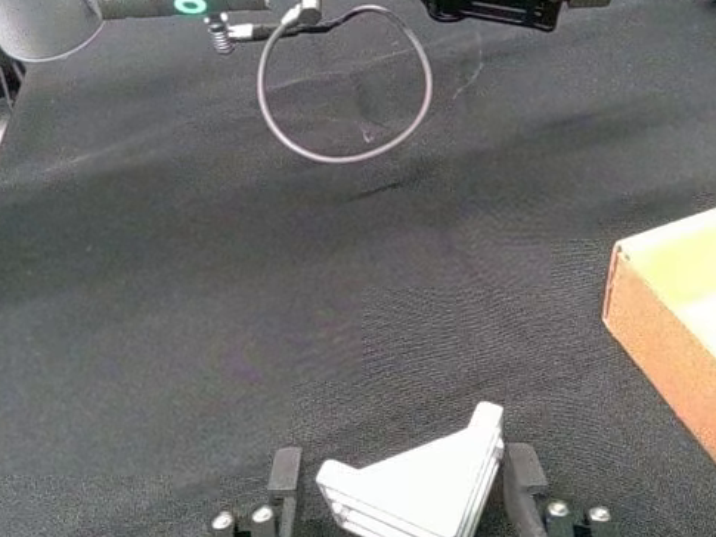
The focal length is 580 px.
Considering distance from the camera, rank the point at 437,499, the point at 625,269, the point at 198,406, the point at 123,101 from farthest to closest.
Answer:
1. the point at 123,101
2. the point at 198,406
3. the point at 625,269
4. the point at 437,499

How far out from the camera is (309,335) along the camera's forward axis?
0.238m

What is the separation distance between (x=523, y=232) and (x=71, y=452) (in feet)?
0.673

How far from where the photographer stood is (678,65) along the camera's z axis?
342 mm

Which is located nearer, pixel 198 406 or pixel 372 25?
pixel 198 406

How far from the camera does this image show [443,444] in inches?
6.19

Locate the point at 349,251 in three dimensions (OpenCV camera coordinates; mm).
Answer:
(-4, -8, 270)

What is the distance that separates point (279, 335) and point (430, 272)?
70 millimetres

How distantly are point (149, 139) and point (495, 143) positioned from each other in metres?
0.217

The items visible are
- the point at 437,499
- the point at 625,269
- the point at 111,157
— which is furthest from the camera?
the point at 111,157

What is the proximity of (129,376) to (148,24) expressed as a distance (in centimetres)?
40.2

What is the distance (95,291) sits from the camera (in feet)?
0.908

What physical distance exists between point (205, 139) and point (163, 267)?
0.373ft

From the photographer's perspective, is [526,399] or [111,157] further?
[111,157]

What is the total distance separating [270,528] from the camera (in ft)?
0.428

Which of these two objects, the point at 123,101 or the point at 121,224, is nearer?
the point at 121,224

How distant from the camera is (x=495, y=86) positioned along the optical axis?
0.356 meters

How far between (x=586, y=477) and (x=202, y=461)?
12.8 cm

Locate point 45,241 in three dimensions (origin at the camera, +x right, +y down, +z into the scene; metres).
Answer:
(-0.168, -0.015, 0.311)

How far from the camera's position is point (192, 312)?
0.257 m

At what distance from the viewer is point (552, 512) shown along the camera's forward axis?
0.133m

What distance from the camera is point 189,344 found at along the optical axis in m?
0.244

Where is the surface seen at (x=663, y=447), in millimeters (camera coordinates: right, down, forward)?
(96, 57, 182)
